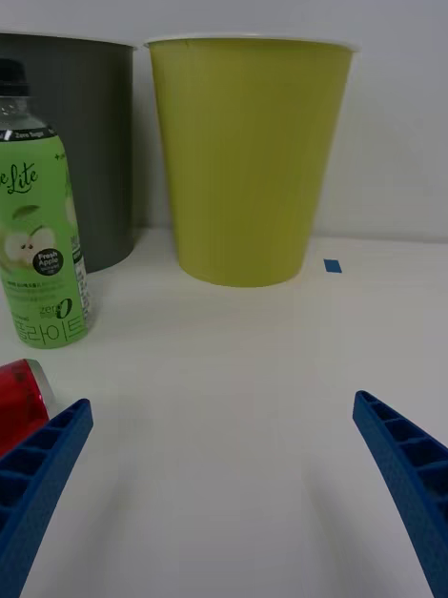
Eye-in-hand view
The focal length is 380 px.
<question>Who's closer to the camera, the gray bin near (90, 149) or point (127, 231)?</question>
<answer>the gray bin near (90, 149)</answer>
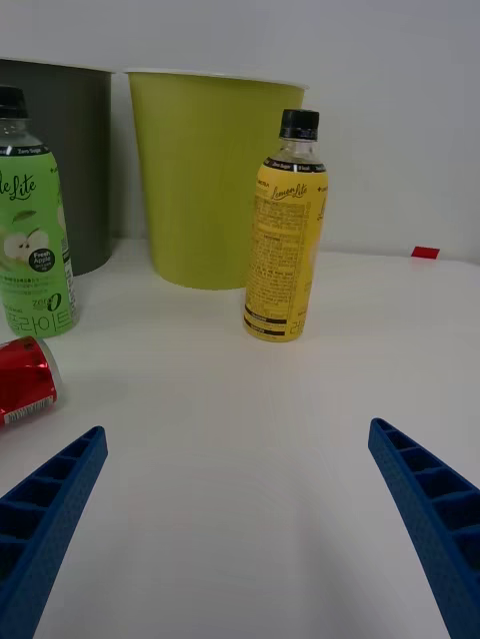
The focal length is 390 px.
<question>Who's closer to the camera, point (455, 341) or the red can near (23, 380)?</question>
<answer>the red can near (23, 380)</answer>
